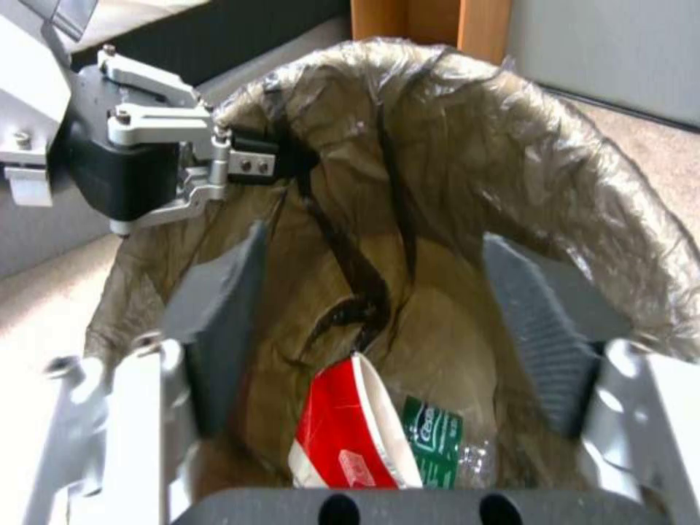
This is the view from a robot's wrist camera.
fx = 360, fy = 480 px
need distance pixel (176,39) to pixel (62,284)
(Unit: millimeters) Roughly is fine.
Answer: approx. 481 millimetres
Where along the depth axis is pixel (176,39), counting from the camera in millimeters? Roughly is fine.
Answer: approx. 821 millimetres
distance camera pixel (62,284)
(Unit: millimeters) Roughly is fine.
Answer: approx. 766 millimetres
